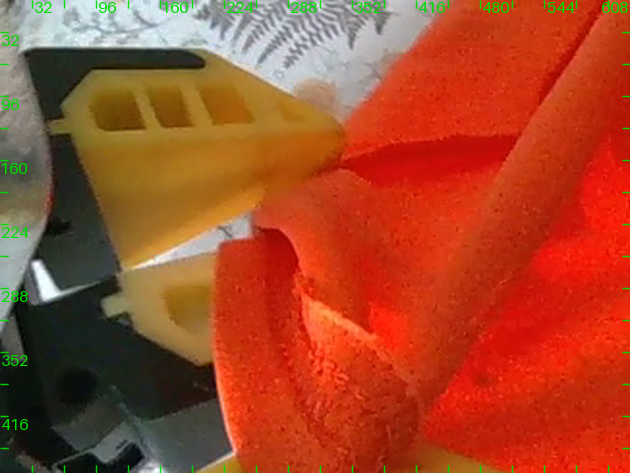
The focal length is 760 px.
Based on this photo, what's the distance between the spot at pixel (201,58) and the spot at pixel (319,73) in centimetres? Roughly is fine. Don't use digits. Thirty centimetres.
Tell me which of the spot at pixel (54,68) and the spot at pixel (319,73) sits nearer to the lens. The spot at pixel (54,68).
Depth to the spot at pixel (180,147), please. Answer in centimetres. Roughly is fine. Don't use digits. Fifteen centimetres.
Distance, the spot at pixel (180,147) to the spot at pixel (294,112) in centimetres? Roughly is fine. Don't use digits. Three centimetres.
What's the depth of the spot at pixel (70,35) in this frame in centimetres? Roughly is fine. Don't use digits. Fifty-nine centimetres.
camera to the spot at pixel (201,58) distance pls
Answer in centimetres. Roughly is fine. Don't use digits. Sixteen centimetres.
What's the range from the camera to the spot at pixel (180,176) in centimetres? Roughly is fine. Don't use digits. Sixteen centimetres.
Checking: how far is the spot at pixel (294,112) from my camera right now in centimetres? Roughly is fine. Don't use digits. Seventeen centimetres.
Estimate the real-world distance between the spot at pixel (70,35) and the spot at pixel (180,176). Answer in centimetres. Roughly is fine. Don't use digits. Forty-nine centimetres.
